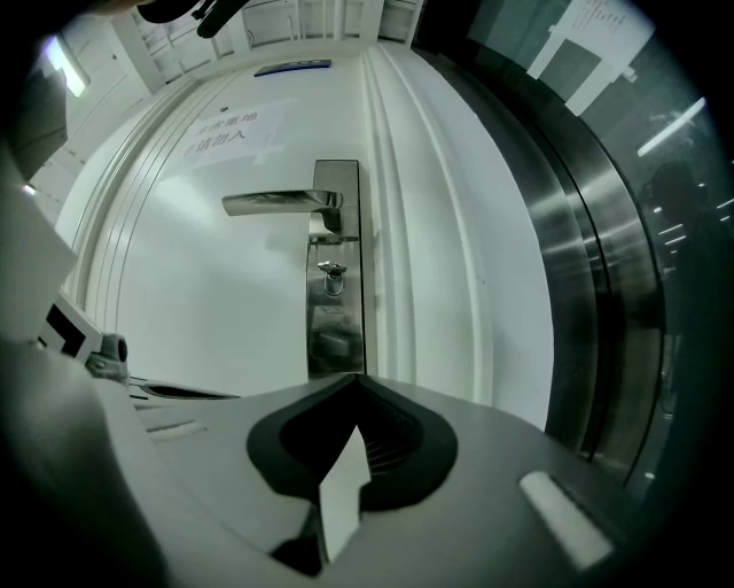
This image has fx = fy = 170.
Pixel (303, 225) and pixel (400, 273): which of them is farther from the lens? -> pixel (303, 225)
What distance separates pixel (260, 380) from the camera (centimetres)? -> 18.1
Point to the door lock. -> (335, 329)
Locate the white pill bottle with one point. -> Not in this picture.
